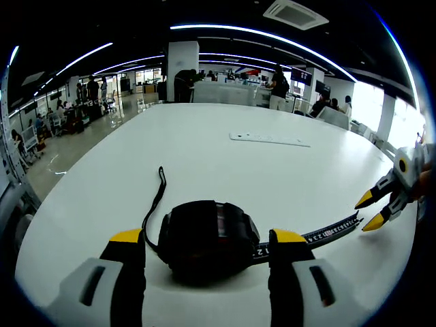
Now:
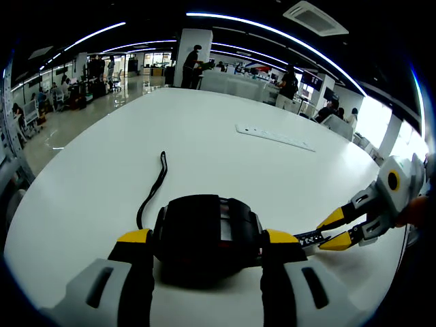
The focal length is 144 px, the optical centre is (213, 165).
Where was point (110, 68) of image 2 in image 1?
[103, 89]
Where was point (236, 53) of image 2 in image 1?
[224, 60]
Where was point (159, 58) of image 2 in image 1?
[149, 74]
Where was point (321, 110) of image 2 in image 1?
[315, 104]
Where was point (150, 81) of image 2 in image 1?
[144, 98]
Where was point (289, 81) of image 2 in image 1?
[279, 80]
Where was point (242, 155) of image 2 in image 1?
[238, 161]
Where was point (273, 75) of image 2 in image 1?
[263, 77]
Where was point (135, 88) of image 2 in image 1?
[130, 107]
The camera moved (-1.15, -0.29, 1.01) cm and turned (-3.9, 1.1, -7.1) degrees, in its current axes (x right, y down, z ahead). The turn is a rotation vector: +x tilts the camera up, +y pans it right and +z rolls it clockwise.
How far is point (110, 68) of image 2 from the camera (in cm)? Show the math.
Same point in image 1: (103, 89)
Lens distortion: too large to triangulate
Depth: about 321.7 cm
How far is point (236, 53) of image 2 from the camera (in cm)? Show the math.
Same point in image 1: (224, 60)
Lens distortion: too large to triangulate
Depth: about 470.5 cm
